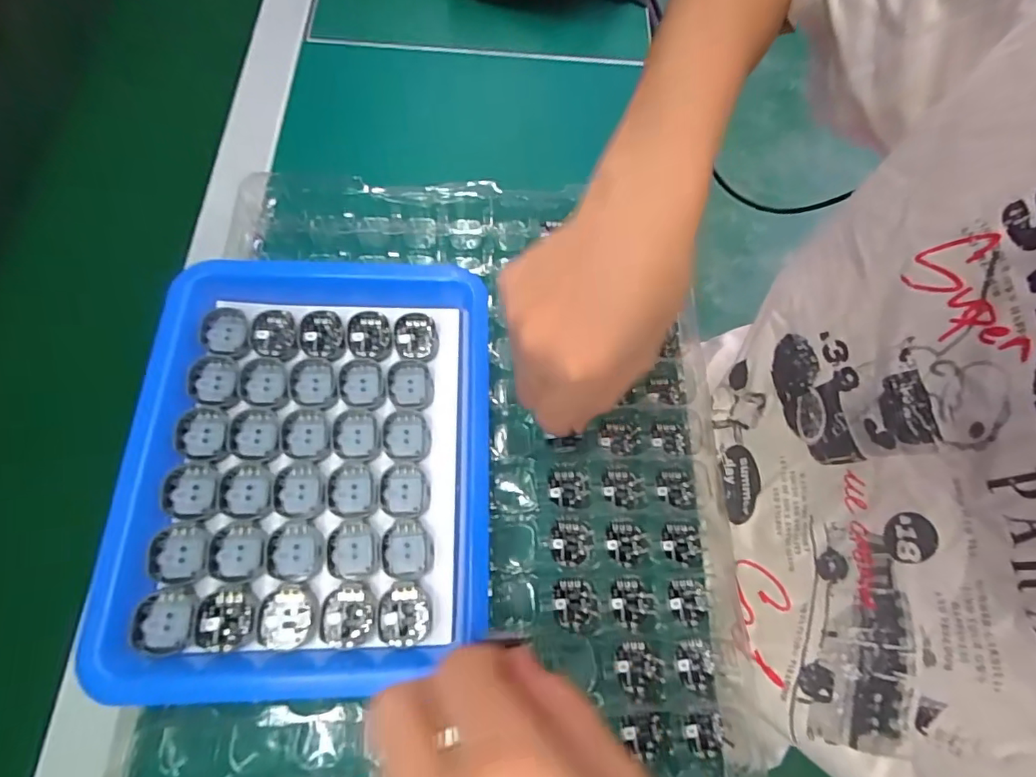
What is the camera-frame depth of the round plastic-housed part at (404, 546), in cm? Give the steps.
Edges: (407, 519), (407, 579)
True size parallel to the image plane: about 3.0 cm
Apparent size = 579 - 519 = 60 px
Focal length: about 500 px
Distance from the camera = focal length * true size / apparent size = 500 * 3.0 / 60 = 25.0 cm
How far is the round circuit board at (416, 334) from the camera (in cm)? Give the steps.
Edges: (415, 312), (415, 360)
True size parallel to the image plane: about 2.8 cm
Apparent size = 360 - 312 = 48 px
Distance from the camera = focal length * true size / apparent size = 500 * 2.8 / 48 = 29.2 cm
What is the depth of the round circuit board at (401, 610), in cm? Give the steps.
Edges: (405, 580), (405, 647)
True size parallel to the image plane: about 3.2 cm
Apparent size = 647 - 580 = 67 px
Distance from the camera = focal length * true size / apparent size = 500 * 3.2 / 67 = 23.9 cm
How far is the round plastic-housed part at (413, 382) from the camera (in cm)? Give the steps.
Edges: (410, 361), (410, 408)
True size parallel to the image plane: about 2.6 cm
Apparent size = 408 - 361 = 47 px
Distance from the camera = focal length * true size / apparent size = 500 * 2.6 / 47 = 27.7 cm
